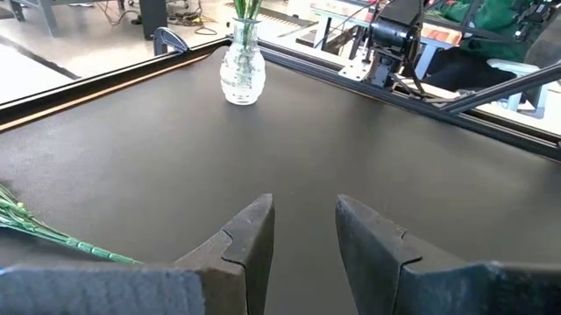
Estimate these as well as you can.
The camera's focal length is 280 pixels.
Query: From the camera's point of view, which is nearer: point (29, 18) or point (87, 78)?
Result: Point (87, 78).
Query: From the camera's point of view, which is nearer: point (22, 34) or point (529, 235)?
Result: Point (529, 235).
Query: From the camera's point of view, which is nearer: point (441, 38) or point (419, 177)?
Result: Point (419, 177).
Query: what depth is point (486, 185) at
No need to be exact.
Result: 15 inches.
Query: How far does point (486, 185) sit from point (419, 177)? No need to be exact.
Result: 4 inches.
Query: Please estimate how far point (29, 18) lies from point (441, 38). No need to be exact.
Result: 159 inches.
